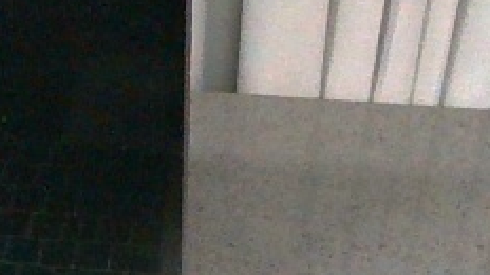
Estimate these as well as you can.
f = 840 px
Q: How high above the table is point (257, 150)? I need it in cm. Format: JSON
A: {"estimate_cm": 0.0}
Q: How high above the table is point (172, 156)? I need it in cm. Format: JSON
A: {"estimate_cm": 11.9}
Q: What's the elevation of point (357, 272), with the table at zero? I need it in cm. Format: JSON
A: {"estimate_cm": 0.0}
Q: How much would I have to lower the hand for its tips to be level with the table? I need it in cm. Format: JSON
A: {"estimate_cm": 25.8}
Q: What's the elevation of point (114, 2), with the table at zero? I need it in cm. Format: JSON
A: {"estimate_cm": 19.4}
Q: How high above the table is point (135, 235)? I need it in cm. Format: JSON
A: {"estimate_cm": 6.9}
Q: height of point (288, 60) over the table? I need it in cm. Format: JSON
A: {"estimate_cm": 3.1}
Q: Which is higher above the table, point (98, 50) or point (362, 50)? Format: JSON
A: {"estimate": "point (98, 50)"}
